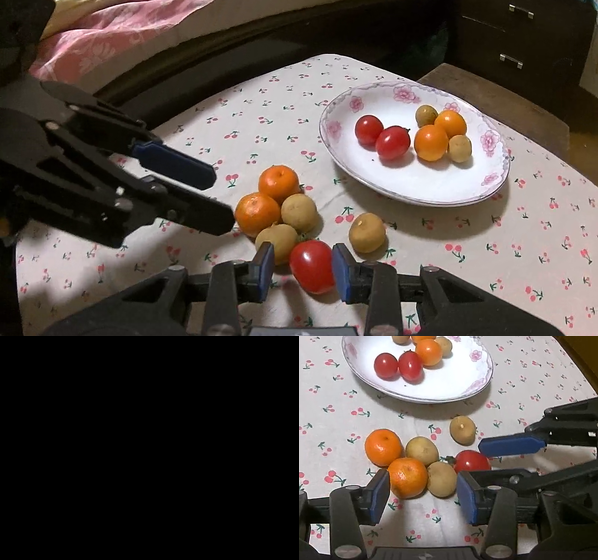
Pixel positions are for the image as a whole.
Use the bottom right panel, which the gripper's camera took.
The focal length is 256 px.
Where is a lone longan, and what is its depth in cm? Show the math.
Location: (463, 430)
Edges: (462, 416), (462, 445)
Apparent span = 445 - 416 = 29 px
Real span ≈ 2.9 cm
Distance = focal length · real span / apparent span = 256 · 2.9 / 29 = 25.6 cm
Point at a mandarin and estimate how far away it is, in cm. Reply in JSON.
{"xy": [407, 477], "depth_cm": 19.4}
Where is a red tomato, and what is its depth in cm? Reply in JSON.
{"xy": [472, 461], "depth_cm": 21.7}
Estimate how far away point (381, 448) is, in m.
0.21
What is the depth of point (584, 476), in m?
0.13
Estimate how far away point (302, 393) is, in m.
0.25
